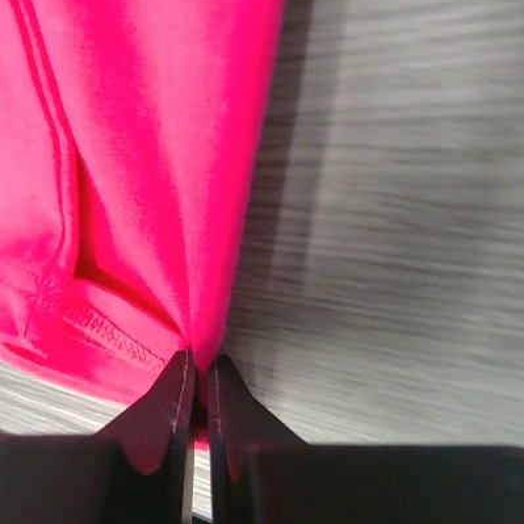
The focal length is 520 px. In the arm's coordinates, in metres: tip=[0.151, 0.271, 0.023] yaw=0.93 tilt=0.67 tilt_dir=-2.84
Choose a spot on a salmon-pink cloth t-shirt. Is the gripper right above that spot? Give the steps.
Salmon-pink cloth t-shirt: pixel (50, 146)
Spot straight below the gripper: (219, 353)
Gap right in the image ≈ -0.056 m
Gap up in the image ≈ 0.055 m
Image right, in the arm's axes = (cos(yaw), sin(yaw)) = (cos(0.93), sin(0.93)) = (0.598, 0.802)
Image up, in the arm's axes = (-sin(yaw), cos(yaw)) = (-0.802, 0.598)
Move = gap right · image right + gap up · image up = -0.056 · (0.598, 0.802) + 0.055 · (-0.802, 0.598) = (-0.078, -0.012) m
Goal = tip + move = (0.151, 0.271) + (-0.078, -0.012) = (0.073, 0.259) m
Length of the move = √((-0.078)² + (-0.012)²) = 0.079 m
Lined up (within 0.02 m)? 0.079 ≥ 0.02, so no
